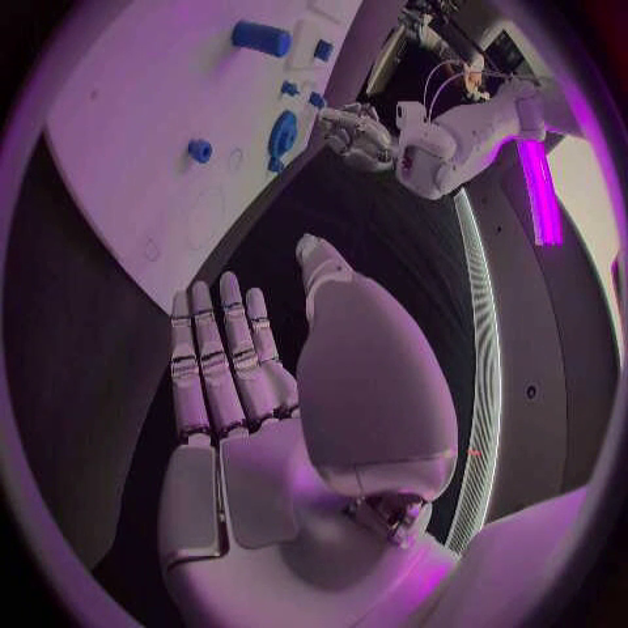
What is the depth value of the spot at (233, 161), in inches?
6.1
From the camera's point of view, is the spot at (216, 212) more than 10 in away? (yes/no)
no
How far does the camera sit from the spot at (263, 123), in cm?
15.7
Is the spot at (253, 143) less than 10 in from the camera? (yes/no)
yes
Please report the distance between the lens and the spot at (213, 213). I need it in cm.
17.6
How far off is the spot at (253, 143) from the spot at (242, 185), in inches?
1.9
